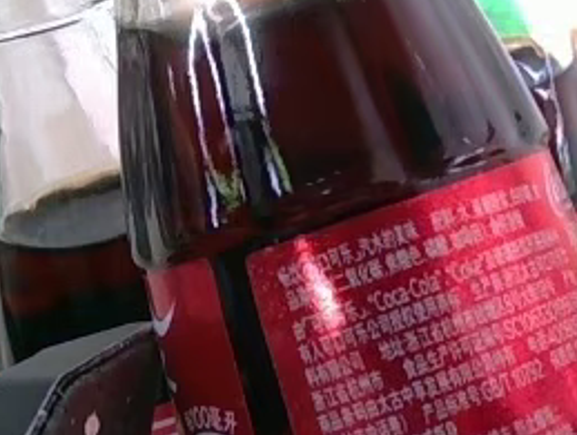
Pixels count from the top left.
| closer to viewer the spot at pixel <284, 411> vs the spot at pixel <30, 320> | The spot at pixel <284, 411> |
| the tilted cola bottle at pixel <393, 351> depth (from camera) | 7.7cm |
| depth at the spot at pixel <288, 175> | 8.3cm |
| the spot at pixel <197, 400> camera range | 8.7cm |
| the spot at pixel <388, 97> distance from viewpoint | 8.3cm |
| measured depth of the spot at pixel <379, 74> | 8.4cm |
